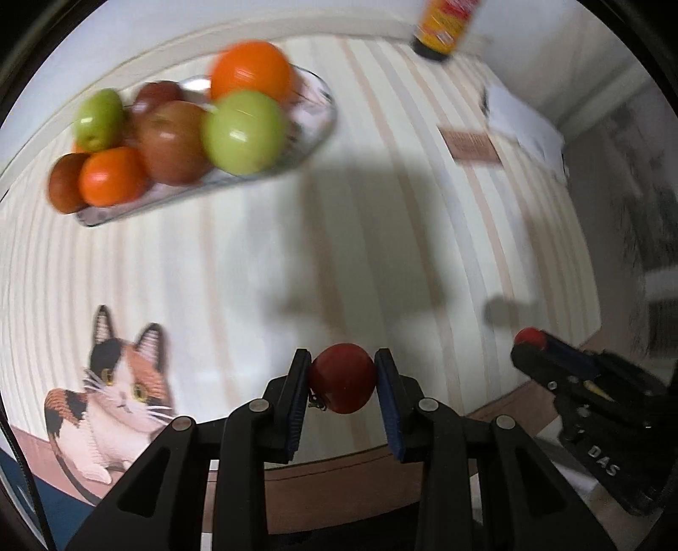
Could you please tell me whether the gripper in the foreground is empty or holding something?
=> The gripper is holding a round, dark red object between its fingers.
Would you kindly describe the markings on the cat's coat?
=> Orange, black and white patches.
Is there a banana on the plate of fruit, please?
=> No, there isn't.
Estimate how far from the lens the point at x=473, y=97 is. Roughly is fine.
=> 0.24 metres
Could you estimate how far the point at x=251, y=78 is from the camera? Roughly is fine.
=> 0.13 metres
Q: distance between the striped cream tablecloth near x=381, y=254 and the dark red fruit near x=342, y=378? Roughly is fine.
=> 0.11 metres
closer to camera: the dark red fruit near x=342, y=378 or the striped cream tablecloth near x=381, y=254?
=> the dark red fruit
